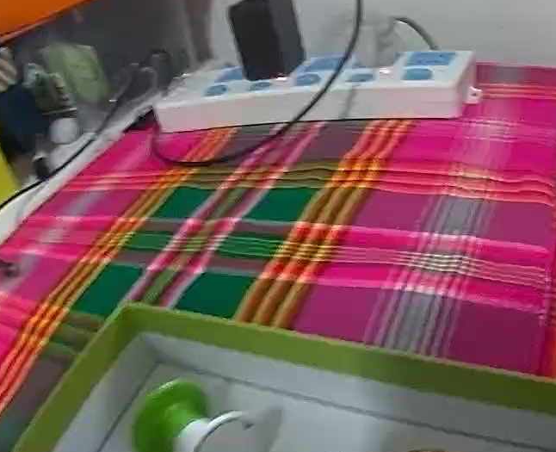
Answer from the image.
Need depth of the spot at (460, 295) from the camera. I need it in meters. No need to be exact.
Approximately 0.20 m.
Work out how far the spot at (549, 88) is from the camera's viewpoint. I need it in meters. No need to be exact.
The spot at (549, 88) sits about 0.35 m away.
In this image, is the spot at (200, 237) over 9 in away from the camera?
yes
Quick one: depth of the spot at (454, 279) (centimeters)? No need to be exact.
About 21 cm from the camera.
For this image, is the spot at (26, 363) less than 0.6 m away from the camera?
yes
